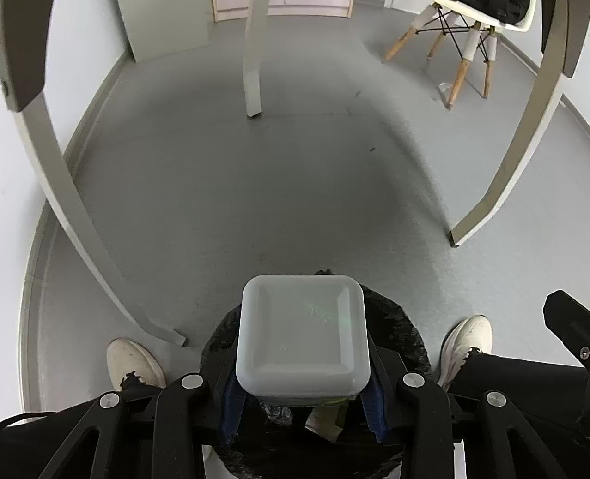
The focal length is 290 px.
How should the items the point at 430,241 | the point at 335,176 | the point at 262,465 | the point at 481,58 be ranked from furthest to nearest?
the point at 481,58, the point at 335,176, the point at 430,241, the point at 262,465

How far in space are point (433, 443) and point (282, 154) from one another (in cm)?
73.7

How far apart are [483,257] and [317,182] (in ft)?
1.537

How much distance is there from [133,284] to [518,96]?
1929mm

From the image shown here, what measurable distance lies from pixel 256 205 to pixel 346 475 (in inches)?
22.16

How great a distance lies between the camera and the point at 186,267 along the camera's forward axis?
1.904 feet

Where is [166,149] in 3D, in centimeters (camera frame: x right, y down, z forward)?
(-37.4, -26.7, 74.1)

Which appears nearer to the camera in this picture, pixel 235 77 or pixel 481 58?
pixel 235 77

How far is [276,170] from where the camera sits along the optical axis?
702mm

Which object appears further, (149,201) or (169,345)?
(149,201)

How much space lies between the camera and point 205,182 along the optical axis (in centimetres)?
68.4

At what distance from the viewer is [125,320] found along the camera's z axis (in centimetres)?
52.0

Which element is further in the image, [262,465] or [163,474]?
[262,465]

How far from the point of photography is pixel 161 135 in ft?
2.523

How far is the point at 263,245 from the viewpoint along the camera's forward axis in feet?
1.992

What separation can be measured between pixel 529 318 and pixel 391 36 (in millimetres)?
1474

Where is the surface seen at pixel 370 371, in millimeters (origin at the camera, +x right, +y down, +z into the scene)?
(22, 39, 76)

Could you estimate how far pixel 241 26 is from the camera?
3.862 ft

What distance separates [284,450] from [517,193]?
3.181 ft

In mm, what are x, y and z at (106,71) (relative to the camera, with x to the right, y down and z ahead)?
(-825, -755, 874)

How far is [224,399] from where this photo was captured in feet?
0.227

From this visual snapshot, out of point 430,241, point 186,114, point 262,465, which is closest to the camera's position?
point 262,465

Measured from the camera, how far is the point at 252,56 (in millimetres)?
599
